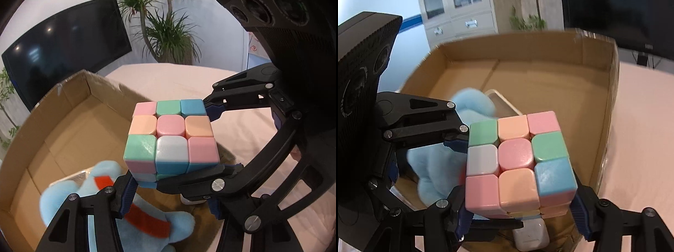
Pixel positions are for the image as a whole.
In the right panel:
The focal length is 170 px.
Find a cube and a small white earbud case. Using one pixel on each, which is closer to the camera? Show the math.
Cube: at (520, 164), depth ≈ 8.2 cm
Small white earbud case: at (531, 236), depth ≈ 16.7 cm
Depths: 8.2 < 16.7
Answer: cube
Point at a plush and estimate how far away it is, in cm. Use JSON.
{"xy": [434, 161], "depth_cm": 18.2}
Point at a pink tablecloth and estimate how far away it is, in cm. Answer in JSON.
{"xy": [660, 150], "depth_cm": 26.1}
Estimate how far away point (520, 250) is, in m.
0.161
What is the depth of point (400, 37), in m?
1.093
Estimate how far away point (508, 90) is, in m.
0.325
